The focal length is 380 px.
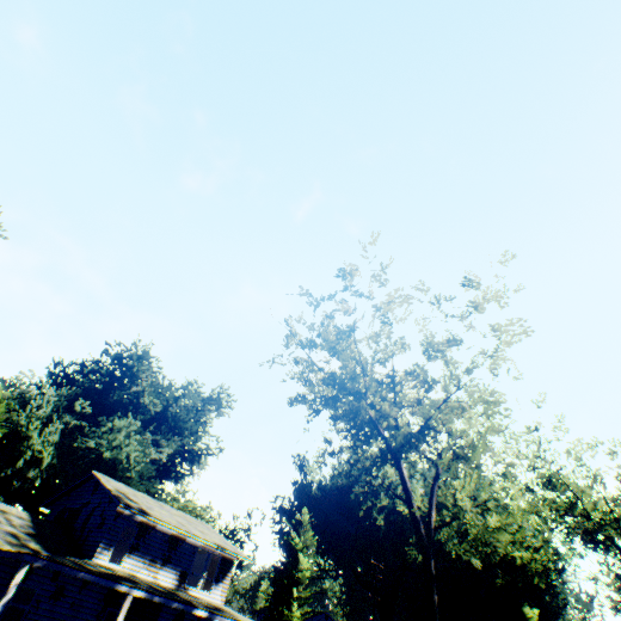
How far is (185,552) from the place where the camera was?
2592 centimetres

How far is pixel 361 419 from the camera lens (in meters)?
24.2

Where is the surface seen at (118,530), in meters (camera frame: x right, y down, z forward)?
(-11.39, 13.11, 23.16)

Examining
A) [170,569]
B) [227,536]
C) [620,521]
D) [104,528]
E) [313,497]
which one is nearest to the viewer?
[104,528]

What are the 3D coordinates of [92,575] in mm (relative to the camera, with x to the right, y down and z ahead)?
(-9630, 11698, 17283)

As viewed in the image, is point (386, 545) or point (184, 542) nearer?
point (184, 542)

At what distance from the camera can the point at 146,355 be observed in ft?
161

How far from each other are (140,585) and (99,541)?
192 inches

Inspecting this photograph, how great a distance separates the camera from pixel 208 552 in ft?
89.1

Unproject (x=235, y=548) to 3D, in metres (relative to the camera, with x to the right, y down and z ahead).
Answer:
(-5.53, 17.66, 28.96)

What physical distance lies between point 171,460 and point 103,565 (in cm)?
2341

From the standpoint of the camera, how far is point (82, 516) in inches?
1003

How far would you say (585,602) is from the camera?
221 feet

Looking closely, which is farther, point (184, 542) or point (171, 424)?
point (171, 424)

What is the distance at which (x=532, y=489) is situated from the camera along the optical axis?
1593 inches

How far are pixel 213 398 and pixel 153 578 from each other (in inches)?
1000

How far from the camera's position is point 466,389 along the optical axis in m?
21.0

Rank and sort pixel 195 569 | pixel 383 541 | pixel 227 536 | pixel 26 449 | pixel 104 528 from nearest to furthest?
pixel 104 528 < pixel 195 569 < pixel 26 449 < pixel 383 541 < pixel 227 536

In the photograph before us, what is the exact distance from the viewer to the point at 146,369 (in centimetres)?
4544

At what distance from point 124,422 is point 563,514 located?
48047mm

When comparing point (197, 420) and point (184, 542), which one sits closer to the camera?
point (184, 542)

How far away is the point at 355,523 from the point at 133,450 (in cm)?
4242

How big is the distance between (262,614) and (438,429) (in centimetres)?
6241
